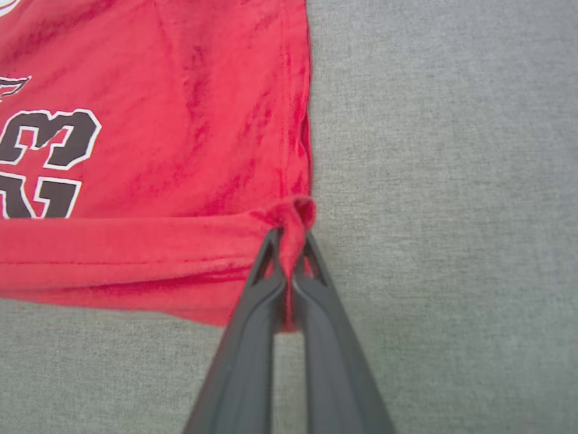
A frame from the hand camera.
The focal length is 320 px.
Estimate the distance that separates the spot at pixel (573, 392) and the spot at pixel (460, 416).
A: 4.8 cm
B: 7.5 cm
A
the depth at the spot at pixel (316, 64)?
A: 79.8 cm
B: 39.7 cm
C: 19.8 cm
C
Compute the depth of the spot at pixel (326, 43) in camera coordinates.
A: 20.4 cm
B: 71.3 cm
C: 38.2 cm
A
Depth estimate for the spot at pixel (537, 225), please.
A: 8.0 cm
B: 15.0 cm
B
